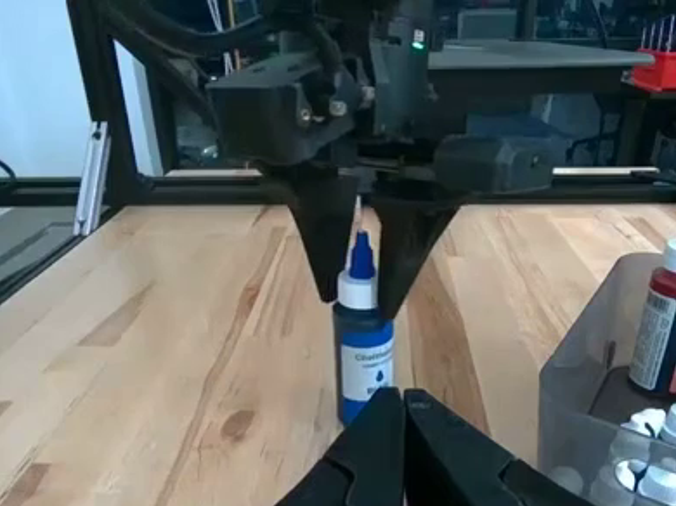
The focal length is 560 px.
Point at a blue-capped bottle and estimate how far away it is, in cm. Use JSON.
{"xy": [364, 331], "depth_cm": 31.0}
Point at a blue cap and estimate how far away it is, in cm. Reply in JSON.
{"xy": [361, 271], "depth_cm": 30.1}
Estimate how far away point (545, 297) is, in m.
0.494
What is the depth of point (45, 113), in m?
3.359
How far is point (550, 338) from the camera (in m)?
0.431
